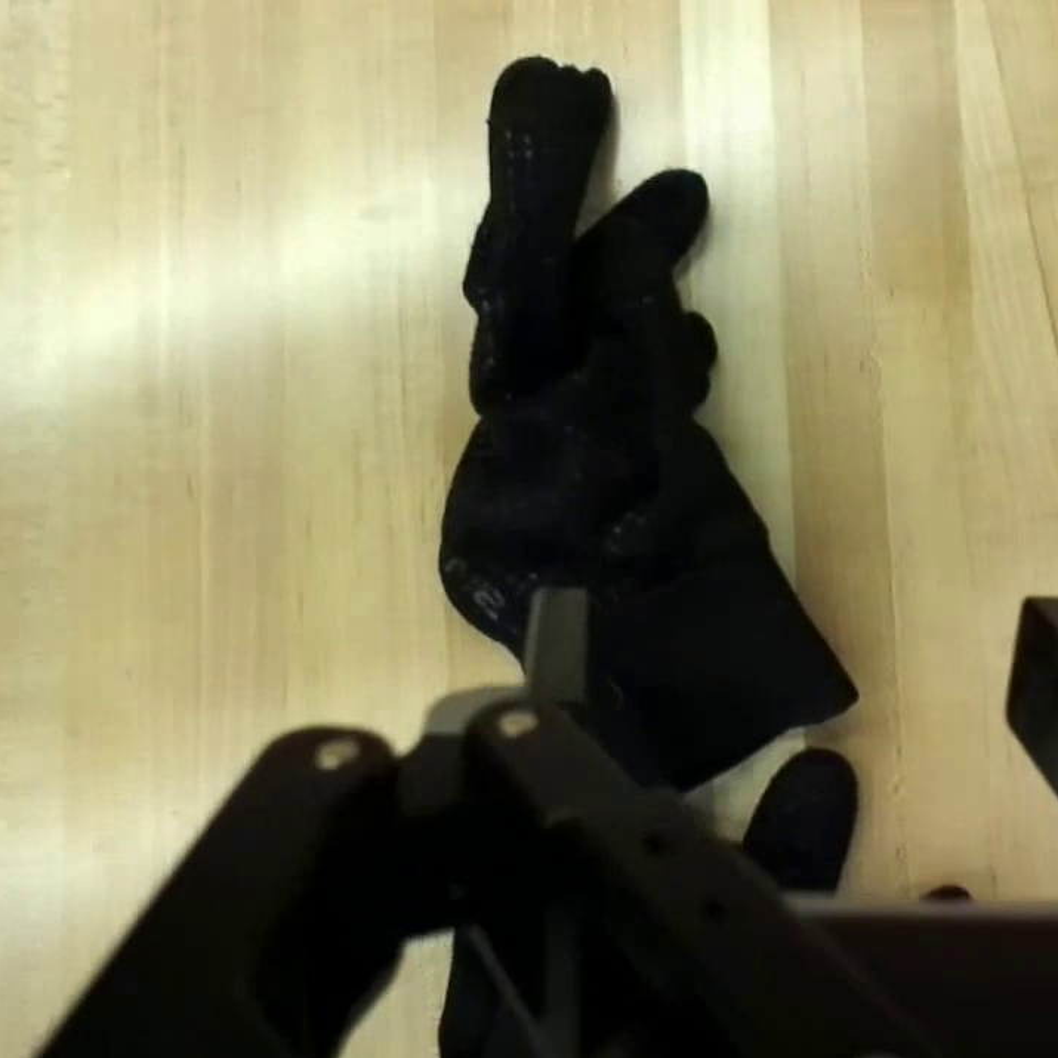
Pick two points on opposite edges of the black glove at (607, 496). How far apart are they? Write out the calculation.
Real span: about 19.7 cm
Edges: (491, 107), (693, 784)
Span in pixels = sqrt((693 - 491)^2 + (784 - 107)^2) = 706 px
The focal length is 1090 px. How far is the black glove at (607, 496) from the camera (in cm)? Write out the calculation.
Depth = focal length * real span / span in pixels = 1090 * 19.7 / 706 = 30.4 cm
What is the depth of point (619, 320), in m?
0.30
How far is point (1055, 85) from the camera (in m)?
0.31
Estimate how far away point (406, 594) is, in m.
0.34
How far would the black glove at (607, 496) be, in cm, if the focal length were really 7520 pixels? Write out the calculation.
Depth = focal length * real span / span in pixels = 7520 * 19.7 / 706 = 209.8 cm
